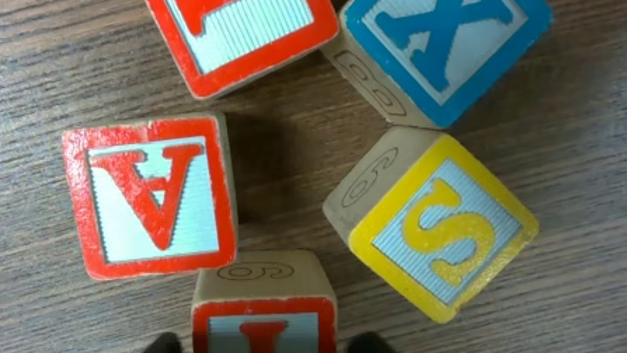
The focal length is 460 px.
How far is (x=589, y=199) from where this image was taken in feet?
0.431

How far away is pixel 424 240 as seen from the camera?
9.3 centimetres

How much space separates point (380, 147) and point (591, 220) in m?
0.067

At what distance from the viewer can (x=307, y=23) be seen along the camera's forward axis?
0.272 feet

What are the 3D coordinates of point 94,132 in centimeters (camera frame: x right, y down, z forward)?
(-4.0, -0.8, 8.0)

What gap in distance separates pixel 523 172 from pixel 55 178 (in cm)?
12.3

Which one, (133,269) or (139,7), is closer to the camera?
(133,269)

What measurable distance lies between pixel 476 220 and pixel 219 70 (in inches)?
2.29

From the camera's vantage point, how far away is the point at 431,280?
0.313 feet

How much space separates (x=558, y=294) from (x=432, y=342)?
0.039 m

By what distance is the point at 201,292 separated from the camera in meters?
0.092

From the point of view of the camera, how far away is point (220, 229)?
0.285ft

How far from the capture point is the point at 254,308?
3.48 inches

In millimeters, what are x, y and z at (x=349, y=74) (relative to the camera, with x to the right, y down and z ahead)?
(8, -24, 109)

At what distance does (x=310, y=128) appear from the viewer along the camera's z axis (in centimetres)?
11.7

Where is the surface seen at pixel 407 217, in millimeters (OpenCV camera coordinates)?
(18, 8, 92)

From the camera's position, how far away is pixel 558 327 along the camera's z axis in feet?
0.449

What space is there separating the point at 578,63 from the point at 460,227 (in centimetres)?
6.3

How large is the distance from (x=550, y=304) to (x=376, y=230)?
0.248ft

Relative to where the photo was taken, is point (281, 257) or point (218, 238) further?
point (281, 257)

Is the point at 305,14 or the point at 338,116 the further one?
the point at 338,116
